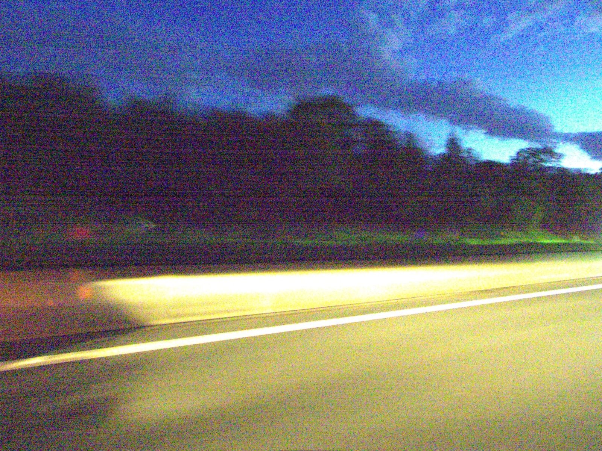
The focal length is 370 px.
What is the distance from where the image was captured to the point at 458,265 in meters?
9.37

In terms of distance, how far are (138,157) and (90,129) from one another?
402 centimetres

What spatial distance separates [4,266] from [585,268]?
15.6 meters

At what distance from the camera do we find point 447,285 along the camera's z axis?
8.90 metres

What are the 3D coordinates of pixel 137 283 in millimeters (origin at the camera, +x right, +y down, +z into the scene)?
(-2479, 858, 5698)

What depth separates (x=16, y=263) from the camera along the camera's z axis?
536 centimetres

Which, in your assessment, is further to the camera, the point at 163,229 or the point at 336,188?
the point at 336,188

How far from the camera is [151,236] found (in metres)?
25.7

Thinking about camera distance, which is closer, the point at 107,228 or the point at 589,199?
the point at 107,228

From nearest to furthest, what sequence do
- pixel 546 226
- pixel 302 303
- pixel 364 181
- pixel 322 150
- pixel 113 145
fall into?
pixel 302 303, pixel 113 145, pixel 322 150, pixel 364 181, pixel 546 226

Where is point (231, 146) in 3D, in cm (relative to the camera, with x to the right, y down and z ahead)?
(-587, -648, 3182)

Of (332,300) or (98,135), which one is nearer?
(332,300)

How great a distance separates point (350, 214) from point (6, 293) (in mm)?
33152

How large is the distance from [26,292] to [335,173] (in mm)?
34643

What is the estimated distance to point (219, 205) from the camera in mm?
30621

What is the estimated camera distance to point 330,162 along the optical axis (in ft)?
104

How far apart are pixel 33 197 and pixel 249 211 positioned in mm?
14413

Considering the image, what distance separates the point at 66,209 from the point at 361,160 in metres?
28.8

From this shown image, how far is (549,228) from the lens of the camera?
55139mm

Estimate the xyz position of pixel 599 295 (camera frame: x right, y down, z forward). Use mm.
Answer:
(7113, 1614, 8656)

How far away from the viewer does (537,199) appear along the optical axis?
52.1 meters

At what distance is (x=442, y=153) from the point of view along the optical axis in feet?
185

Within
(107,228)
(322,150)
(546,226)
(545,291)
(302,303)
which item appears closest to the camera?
(302,303)
